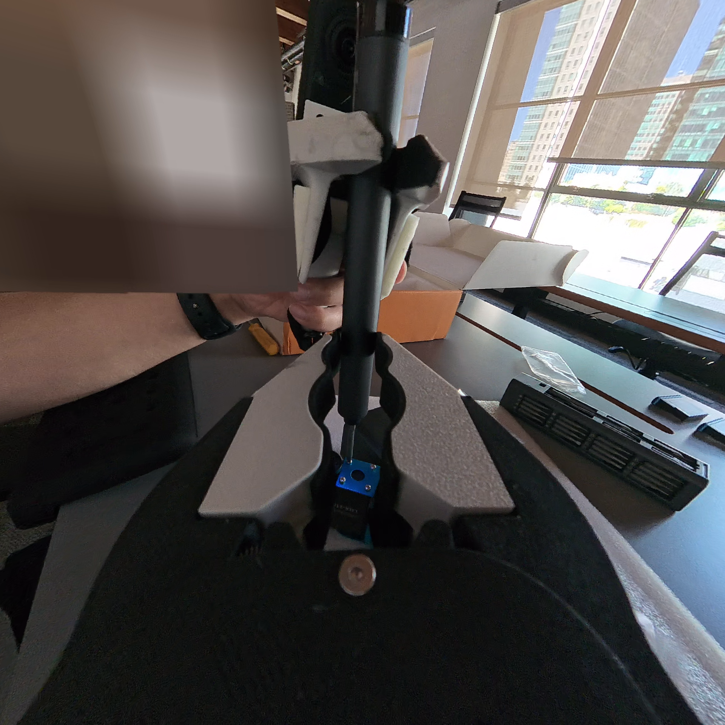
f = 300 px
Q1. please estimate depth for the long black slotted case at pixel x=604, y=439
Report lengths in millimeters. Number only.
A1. 292

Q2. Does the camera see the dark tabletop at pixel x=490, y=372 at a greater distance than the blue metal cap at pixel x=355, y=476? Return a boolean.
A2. true

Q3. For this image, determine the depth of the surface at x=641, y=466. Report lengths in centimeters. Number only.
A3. 27.5

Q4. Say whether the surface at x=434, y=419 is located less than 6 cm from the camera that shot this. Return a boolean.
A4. false

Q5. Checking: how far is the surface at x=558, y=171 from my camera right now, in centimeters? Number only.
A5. 320.5

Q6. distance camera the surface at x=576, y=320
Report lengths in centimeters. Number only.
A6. 128.9

